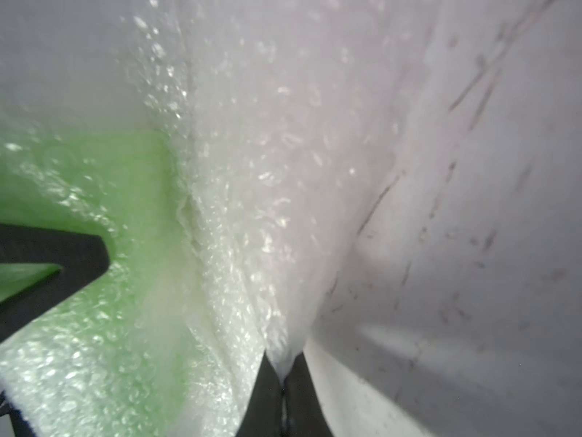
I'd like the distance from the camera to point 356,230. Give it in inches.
3.0
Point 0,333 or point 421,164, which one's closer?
point 421,164
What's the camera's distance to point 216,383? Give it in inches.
6.0
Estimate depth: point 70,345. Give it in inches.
4.3
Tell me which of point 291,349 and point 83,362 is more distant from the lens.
point 83,362
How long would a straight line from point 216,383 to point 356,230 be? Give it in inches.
5.4
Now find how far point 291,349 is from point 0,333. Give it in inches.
4.0
